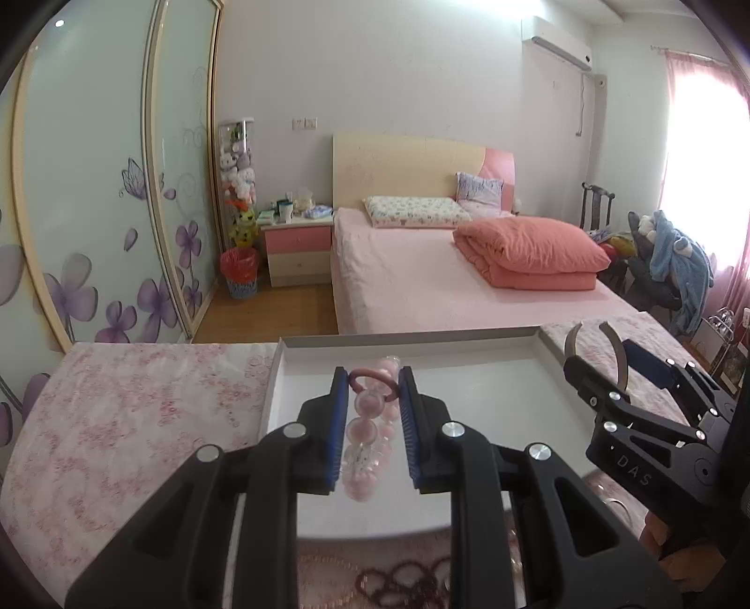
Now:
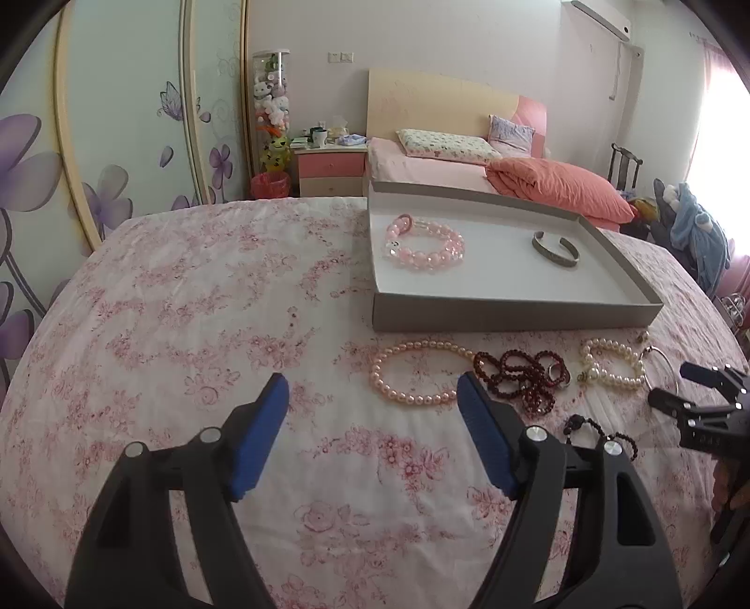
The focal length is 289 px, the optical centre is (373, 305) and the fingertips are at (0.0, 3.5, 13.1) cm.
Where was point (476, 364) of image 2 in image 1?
[357, 584]
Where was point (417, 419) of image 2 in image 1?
out of view
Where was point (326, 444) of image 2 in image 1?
out of view
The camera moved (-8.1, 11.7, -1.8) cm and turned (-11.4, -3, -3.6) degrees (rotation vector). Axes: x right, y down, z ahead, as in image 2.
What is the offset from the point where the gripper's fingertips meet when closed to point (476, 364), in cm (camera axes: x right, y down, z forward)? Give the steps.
Match in image 1: (357, 584)
Lens distortion: too large to triangulate
Depth by eye: about 17.5 cm
Right of the camera: about 6.6 cm
Down from the camera: about 3.8 cm
From the fingertips = (right, down, depth) - fingertips = (6.6, 3.8, 17.5) - (0.0, 3.5, 13.1) = (6.6, 0.3, 4.4) cm
Would the fingertips close on that exact spot? no
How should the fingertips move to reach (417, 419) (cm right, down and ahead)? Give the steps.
Match in image 1: out of view, so can't triangulate
Depth by eye: about 15.5 cm
Right of the camera: about 2.5 cm
Down from the camera: about 6.5 cm
From the fingertips = (right, down, depth) - fingertips = (2.5, 6.5, 15.5) - (0.0, 3.5, 13.1) = (2.5, 3.0, 2.4) cm
Would the fingertips close on that exact spot? no
